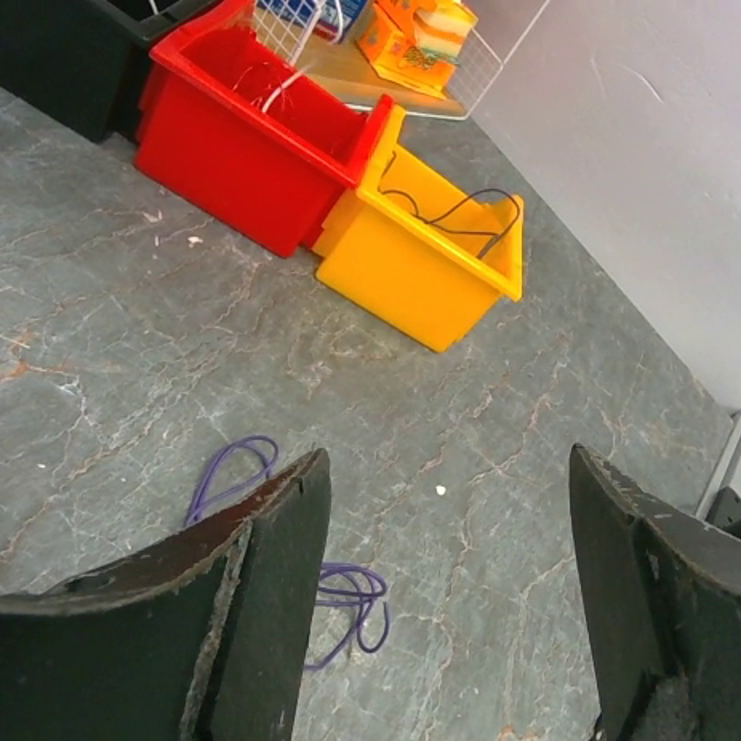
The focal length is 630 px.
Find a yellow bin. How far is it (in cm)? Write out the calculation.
Pixel: (418, 276)
Edges: (352, 189), (521, 293)
Span in the image = √((521 − 352)² + (293 − 189)²) = 198 px
Physical span ≈ 11.9 cm
Depth = focal length × physical span ÷ span in the image = 630 × 11.9 ÷ 198 = 37.9 cm
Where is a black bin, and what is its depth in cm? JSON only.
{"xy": [72, 56], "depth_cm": 32.2}
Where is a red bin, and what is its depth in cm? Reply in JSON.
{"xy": [268, 172], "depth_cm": 35.7}
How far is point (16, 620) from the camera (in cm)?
4.3
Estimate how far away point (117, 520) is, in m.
0.246
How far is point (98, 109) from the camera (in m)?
0.341
